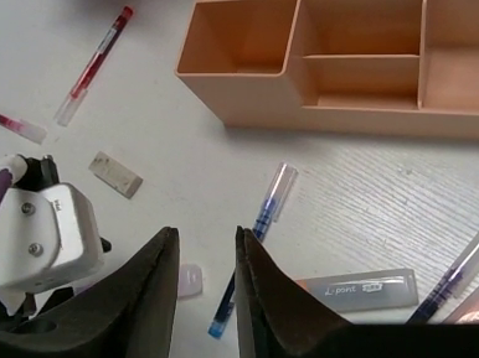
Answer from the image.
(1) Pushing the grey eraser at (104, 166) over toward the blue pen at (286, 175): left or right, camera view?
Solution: Right.
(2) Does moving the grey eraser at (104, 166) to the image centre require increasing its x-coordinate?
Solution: Yes.
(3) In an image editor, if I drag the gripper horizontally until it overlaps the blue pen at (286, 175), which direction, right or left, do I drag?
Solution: Right.
